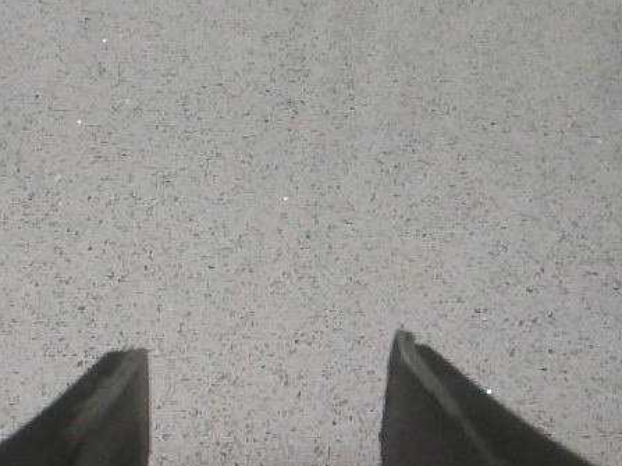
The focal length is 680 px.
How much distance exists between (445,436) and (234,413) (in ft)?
0.743

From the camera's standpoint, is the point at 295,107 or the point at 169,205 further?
the point at 295,107

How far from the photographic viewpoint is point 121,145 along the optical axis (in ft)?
1.301

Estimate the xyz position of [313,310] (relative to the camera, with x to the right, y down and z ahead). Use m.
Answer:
(0.001, 0.039, 0.342)

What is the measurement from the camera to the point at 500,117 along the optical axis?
43.3 centimetres

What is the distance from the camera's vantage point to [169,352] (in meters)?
0.323

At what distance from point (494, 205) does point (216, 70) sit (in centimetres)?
19.4

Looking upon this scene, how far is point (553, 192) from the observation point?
1.311 ft

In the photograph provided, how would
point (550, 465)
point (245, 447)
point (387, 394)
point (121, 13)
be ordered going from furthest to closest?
point (121, 13) → point (245, 447) → point (387, 394) → point (550, 465)

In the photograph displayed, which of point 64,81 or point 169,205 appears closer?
point 169,205

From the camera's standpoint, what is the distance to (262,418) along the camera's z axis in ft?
1.012

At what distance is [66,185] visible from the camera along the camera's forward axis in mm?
376

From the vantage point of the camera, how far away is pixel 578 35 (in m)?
0.486

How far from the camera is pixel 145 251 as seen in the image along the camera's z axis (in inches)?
13.96

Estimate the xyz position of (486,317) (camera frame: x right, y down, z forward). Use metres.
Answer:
(0.087, 0.042, 0.348)

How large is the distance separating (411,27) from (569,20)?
113mm

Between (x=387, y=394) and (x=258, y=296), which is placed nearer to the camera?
(x=387, y=394)

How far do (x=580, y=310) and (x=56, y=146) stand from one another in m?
0.300

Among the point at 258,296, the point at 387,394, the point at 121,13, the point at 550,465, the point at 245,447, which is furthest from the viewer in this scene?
the point at 121,13

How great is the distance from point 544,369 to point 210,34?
297 millimetres

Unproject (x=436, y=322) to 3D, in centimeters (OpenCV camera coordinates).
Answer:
(6.2, 4.4, 34.4)

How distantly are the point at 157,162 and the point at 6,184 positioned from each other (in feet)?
0.278

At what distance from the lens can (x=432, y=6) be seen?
49.5 cm
